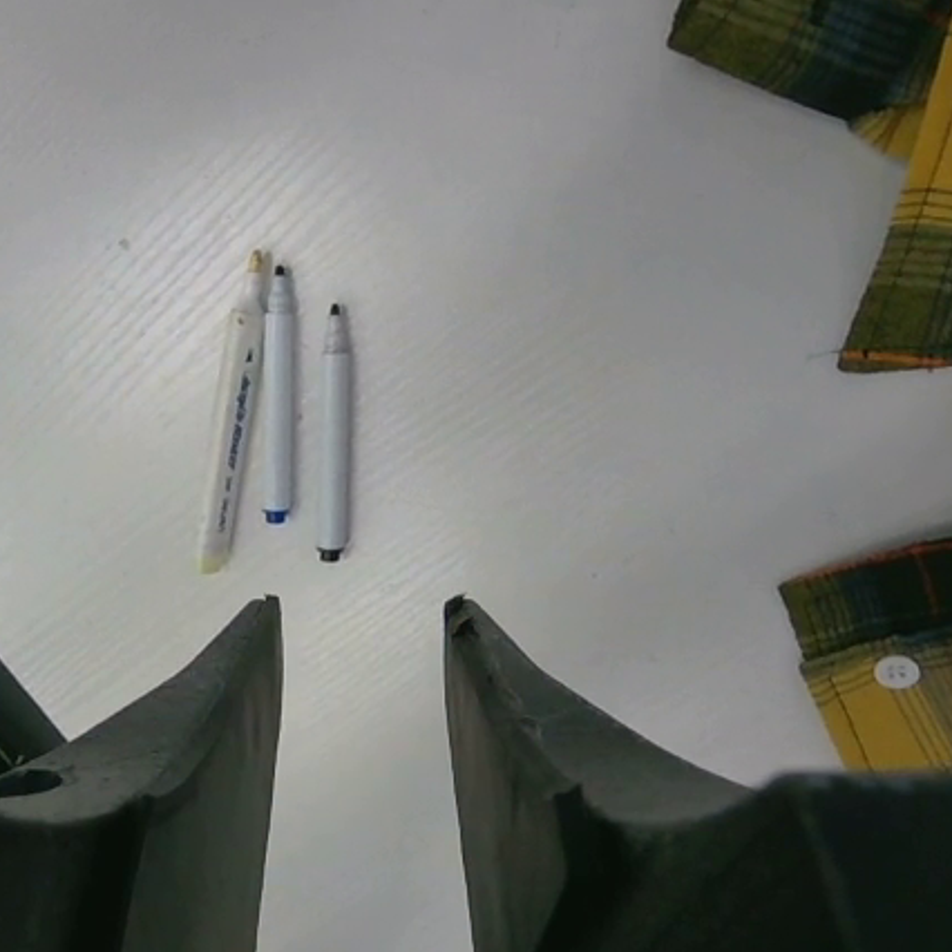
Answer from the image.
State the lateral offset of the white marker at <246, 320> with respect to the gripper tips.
Looks like 3.9 centimetres to the left.

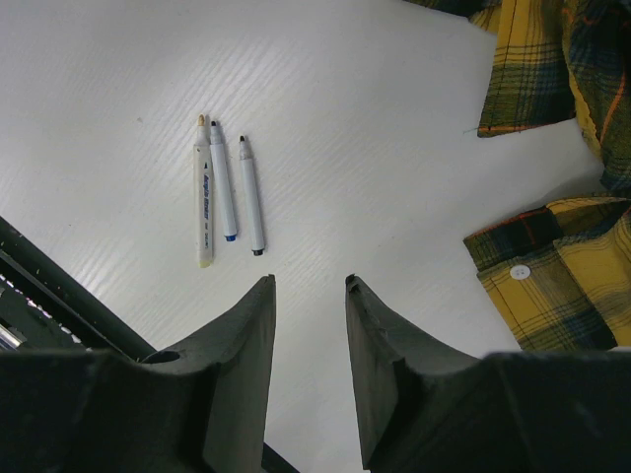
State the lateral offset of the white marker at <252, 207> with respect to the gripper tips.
Looks like 4.3 centimetres to the left.

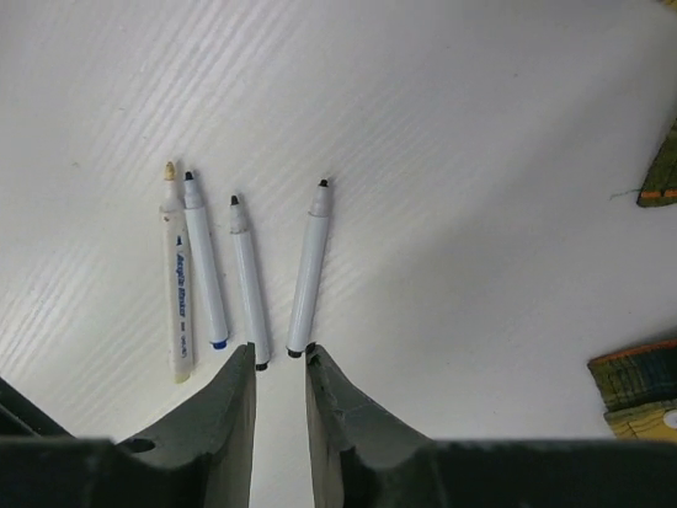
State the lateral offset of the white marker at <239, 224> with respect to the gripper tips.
Looks like 1.8 centimetres to the left.

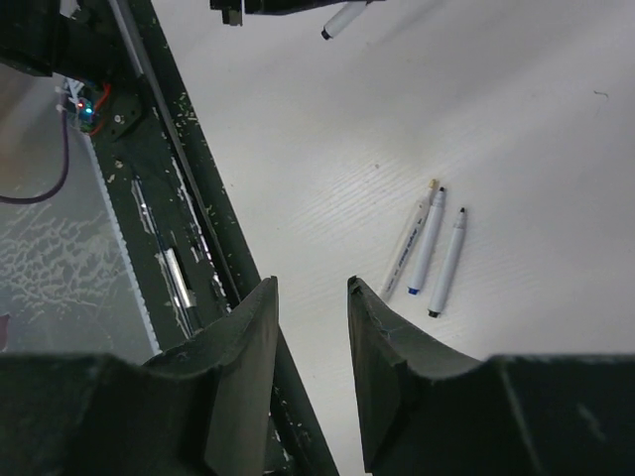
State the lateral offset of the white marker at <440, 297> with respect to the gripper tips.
Looks like 9.5 centimetres to the right.

